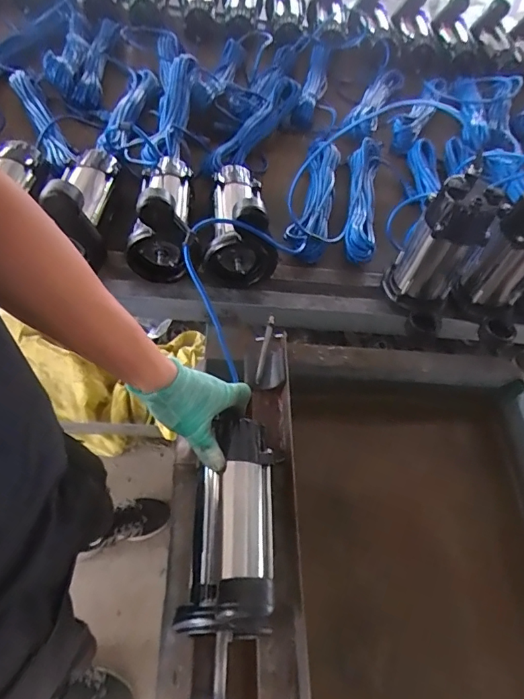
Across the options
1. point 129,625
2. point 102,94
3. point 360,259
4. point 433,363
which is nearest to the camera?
point 433,363

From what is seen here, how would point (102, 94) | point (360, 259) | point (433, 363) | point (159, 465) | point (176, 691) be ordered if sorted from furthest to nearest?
1. point (159, 465)
2. point (102, 94)
3. point (360, 259)
4. point (433, 363)
5. point (176, 691)

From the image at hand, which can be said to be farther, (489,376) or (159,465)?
(159,465)

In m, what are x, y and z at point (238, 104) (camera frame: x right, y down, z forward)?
(-0.054, -0.561, 1.074)

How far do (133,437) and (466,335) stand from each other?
3.119ft

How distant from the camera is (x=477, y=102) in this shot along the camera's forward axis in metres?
1.146

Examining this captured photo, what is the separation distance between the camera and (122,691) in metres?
1.084

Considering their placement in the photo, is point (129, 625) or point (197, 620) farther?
point (129, 625)

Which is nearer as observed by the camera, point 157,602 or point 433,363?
point 433,363

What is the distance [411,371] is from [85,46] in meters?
1.022

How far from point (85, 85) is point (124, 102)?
9.7 cm

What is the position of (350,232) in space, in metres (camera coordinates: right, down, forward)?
(0.162, -0.215, 0.861)

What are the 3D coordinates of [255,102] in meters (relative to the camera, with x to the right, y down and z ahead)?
(-0.016, -0.564, 1.072)

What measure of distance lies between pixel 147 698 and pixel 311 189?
120.1 centimetres

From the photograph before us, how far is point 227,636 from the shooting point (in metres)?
0.470

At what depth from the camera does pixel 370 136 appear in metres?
1.047

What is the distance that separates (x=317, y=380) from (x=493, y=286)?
1.102ft

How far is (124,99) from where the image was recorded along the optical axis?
3.295ft

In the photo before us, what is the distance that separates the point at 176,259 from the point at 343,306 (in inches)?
11.75

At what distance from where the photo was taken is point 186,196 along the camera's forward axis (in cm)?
80.3

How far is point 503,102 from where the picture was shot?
1208mm

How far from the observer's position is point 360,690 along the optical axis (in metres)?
0.669

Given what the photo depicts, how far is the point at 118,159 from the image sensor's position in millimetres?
867
